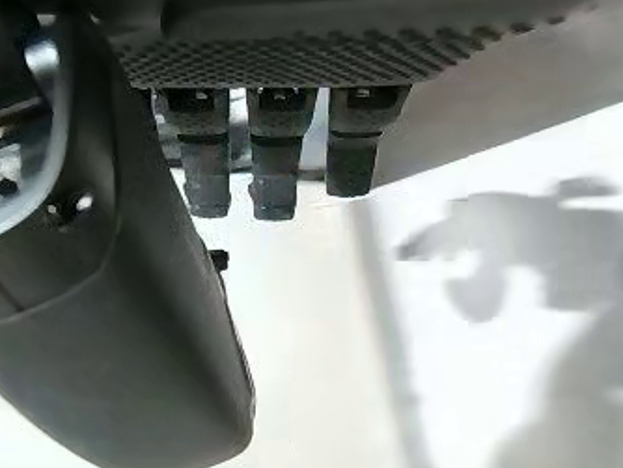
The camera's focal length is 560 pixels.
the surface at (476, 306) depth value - 27.1 in.
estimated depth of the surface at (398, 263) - 29.3 in.
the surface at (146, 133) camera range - 2.5 in.
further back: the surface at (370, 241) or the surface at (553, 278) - The surface at (370, 241).
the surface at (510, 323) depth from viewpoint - 26.3 in.
